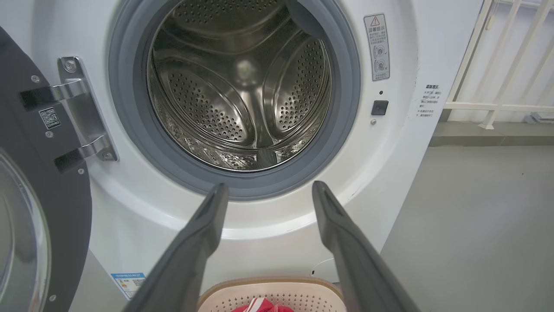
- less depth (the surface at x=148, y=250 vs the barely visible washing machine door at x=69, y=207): the barely visible washing machine door at x=69, y=207
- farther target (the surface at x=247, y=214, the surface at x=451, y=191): the surface at x=451, y=191
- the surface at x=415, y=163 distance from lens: 34.0 cm
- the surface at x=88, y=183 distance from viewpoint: 26.8 cm
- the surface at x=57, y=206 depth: 22.0 cm
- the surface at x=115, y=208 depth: 34.3 cm
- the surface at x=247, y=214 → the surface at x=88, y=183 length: 25.3 cm
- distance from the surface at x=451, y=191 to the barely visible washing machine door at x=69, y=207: 137.2 cm
